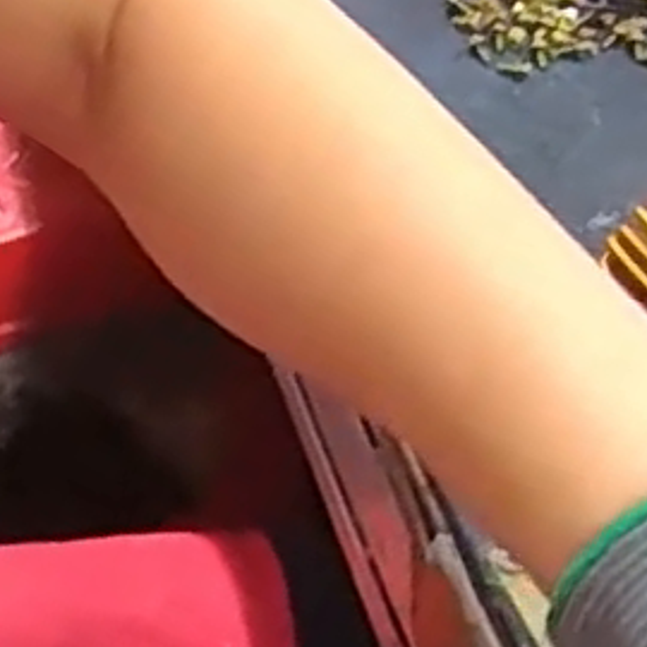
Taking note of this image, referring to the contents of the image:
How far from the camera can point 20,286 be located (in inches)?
35.81

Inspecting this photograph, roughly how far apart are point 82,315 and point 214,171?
0.645 meters

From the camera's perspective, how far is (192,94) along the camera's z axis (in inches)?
12.26

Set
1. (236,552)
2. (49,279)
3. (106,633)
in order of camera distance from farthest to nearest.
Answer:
1. (49,279)
2. (236,552)
3. (106,633)

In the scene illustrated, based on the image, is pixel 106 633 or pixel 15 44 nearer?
pixel 15 44

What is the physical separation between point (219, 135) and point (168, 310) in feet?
2.144

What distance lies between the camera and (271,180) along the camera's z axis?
11.95 inches

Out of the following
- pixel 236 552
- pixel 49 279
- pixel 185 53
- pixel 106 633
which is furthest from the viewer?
pixel 49 279

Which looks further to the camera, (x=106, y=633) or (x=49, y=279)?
(x=49, y=279)

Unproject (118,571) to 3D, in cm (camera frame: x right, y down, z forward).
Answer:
(-7.5, 9.0, 51.8)

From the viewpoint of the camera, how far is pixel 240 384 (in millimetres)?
984

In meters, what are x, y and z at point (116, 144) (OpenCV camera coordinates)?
(-0.050, -0.043, 0.327)

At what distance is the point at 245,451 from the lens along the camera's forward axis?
1.001m

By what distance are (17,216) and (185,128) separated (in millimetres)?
585

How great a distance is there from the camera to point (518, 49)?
1.792ft

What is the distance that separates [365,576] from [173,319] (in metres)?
0.536

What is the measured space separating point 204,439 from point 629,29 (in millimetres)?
531

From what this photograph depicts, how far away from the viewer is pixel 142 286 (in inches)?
37.10

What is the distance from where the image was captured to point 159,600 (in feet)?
1.659

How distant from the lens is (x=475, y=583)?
1.155 ft

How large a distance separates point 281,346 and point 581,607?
11.5 cm

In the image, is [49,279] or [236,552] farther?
[49,279]

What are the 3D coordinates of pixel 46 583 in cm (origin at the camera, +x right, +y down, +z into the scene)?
(-10.0, 9.3, 50.7)
